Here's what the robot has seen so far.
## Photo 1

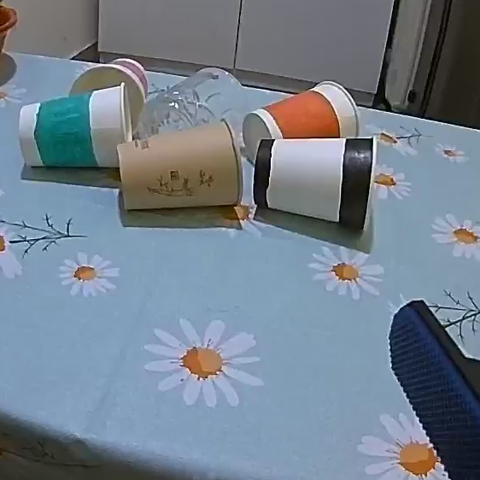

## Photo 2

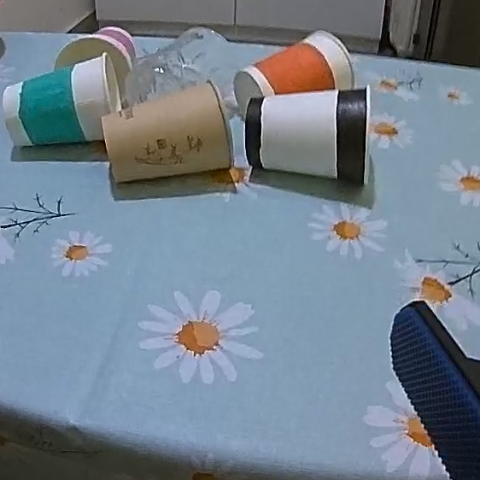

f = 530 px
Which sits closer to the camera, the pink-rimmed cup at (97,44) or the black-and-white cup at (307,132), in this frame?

The black-and-white cup.

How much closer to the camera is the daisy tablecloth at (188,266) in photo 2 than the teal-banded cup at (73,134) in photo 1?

0.096 m.

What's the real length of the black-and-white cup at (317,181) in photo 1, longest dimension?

0.088 m.

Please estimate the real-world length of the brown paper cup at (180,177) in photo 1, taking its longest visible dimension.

0.087 m.

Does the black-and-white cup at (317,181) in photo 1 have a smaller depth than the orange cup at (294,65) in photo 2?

Yep.

